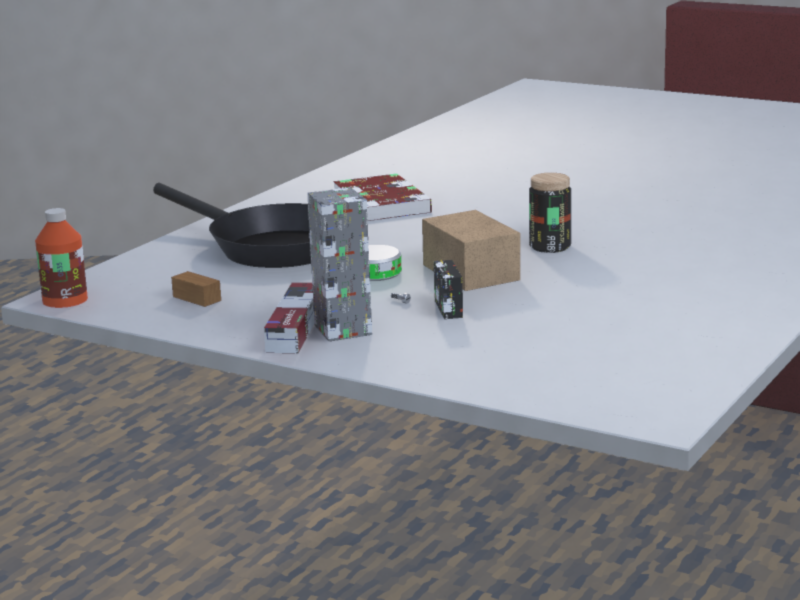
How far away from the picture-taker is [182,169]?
5491mm

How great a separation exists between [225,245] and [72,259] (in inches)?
10.79

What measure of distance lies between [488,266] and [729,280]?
14.62 inches

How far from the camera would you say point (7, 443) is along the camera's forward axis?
4.12 meters

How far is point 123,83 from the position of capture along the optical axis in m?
5.38

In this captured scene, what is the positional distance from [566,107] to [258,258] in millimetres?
1223

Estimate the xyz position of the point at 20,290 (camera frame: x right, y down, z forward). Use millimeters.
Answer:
(-1272, -32, 5265)

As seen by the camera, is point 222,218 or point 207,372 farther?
point 207,372

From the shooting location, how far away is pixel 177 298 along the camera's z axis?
7.940 ft

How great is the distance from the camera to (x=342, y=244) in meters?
2.19

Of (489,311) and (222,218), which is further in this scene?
(222,218)

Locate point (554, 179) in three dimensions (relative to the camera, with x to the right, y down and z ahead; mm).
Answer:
(250, -195, 2541)

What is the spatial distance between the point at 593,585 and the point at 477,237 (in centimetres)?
121.8

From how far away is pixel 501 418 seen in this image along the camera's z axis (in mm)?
1990

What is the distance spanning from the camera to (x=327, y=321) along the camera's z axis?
221.7 cm

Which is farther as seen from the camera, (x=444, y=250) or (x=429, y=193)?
(x=429, y=193)

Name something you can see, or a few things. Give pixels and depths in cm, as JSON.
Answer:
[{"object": "block", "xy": [196, 288], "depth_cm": 238.0}, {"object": "pan", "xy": [254, 230], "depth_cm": 270.5}]

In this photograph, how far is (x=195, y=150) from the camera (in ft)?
17.94
